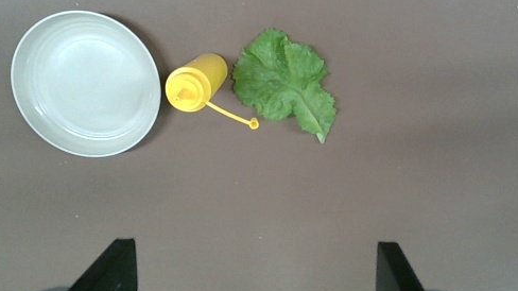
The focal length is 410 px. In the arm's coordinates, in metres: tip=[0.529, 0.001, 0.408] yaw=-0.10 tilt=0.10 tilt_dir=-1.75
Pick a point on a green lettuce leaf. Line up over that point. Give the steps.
Green lettuce leaf: at (278, 72)
Where the gripper would land: (278, 82)
Error right in the picture ≈ 0.001 m
Error up in the picture ≈ 0.014 m
Picture right, in the arm's axes = (cos(yaw), sin(yaw)) = (cos(-0.10), sin(-0.10)) = (0.995, -0.100)
Picture up, in the arm's axes = (-sin(yaw), cos(yaw)) = (0.100, 0.995)
Move = error right × picture right + error up × picture up = 0.001 × (0.995, -0.100) + 0.014 × (0.100, 0.995) = (0.002, 0.014) m
Goal = tip + move = (0.529, 0.001) + (0.002, 0.014) = (0.531, 0.015) m
Distance to move = √(0.002² + 0.014²) = 0.014 m
Already lined up (within 0.02 m)? 0.014 < 0.02, so yes
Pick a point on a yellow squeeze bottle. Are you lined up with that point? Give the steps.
Yellow squeeze bottle: at (193, 83)
Where the gripper would land: (278, 82)
Error right in the picture ≈ -0.082 m
Error up in the picture ≈ 0.024 m
Picture right, in the arm's axes = (cos(yaw), sin(yaw)) = (cos(-0.10), sin(-0.10)) = (0.995, -0.100)
Picture up, in the arm's axes = (-sin(yaw), cos(yaw)) = (0.100, 0.995)
Move = error right × picture right + error up × picture up = -0.082 × (0.995, -0.100) + 0.024 × (0.100, 0.995) = (-0.079, 0.032) m
Goal = tip + move = (0.529, 0.001) + (-0.079, 0.032) = (0.450, 0.033) m
Distance to move = √((-0.079)² + 0.032²) = 0.085 m
Lined up (within 0.02 m)? 0.085 ≥ 0.02, so no
